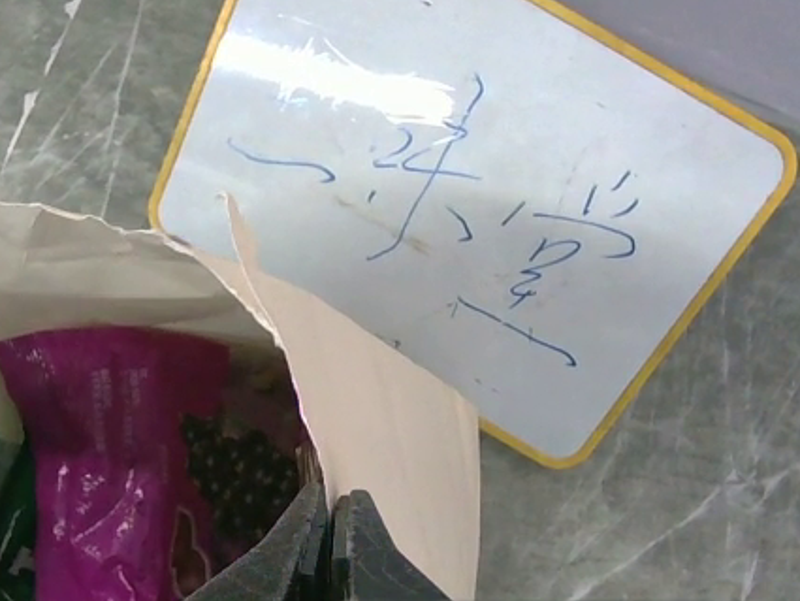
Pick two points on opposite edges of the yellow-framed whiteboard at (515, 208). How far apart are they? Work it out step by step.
True size ≈ 30.0 cm
Edge pixels: (217, 22), (692, 318)
Apparent size = √((692 − 217)² + (318 − 22)²) = 560 px
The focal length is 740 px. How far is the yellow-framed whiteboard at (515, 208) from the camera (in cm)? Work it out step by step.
Distance from the camera = focal length × true size ÷ apparent size = 740 × 30.0 ÷ 560 = 39.6 cm
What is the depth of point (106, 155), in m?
0.486
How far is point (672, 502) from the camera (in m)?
0.464
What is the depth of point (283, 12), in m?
0.384
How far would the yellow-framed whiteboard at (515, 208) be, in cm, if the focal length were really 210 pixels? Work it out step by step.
Distance from the camera = focal length × true size ÷ apparent size = 210 × 30.0 ÷ 560 = 11.2 cm
